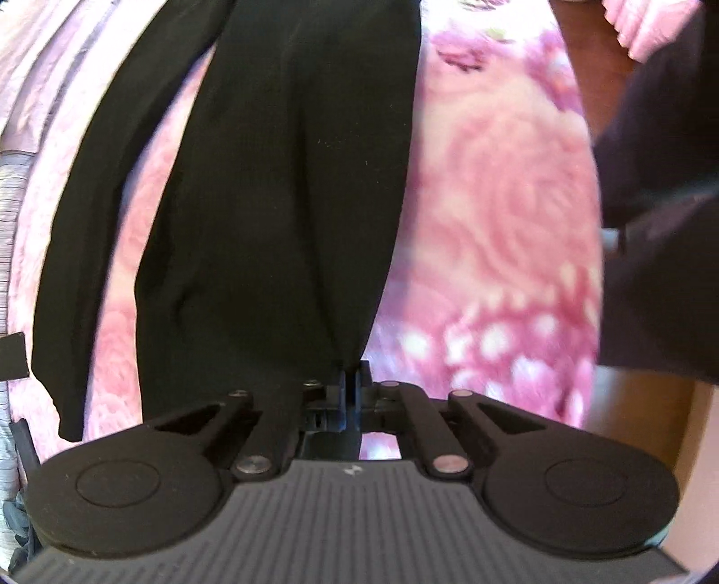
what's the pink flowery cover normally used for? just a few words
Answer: covering a bed
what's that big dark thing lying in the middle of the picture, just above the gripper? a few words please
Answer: a piece of black clothing
What's the range from the camera to the black garment at (279, 189)?
Answer: The z-distance from the camera to the black garment at (279, 189) is 0.180 m.
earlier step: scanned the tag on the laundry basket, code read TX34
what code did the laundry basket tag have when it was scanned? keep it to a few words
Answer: TX34
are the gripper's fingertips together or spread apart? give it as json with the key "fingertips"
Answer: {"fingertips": "together"}
